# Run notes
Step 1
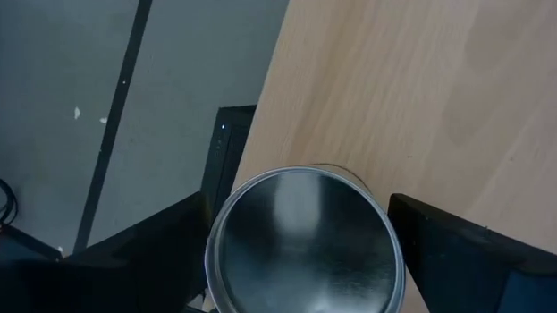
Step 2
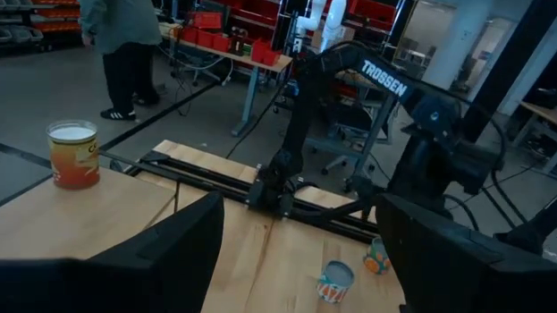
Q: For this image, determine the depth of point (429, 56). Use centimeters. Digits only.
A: 493.6
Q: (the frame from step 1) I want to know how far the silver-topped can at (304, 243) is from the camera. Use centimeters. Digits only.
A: 9.6
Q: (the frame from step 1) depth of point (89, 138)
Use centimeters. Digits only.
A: 145.9
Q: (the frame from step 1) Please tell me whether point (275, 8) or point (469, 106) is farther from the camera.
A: point (275, 8)
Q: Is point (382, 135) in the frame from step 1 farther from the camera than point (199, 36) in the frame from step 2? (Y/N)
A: N
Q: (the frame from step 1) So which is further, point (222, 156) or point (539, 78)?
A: point (222, 156)
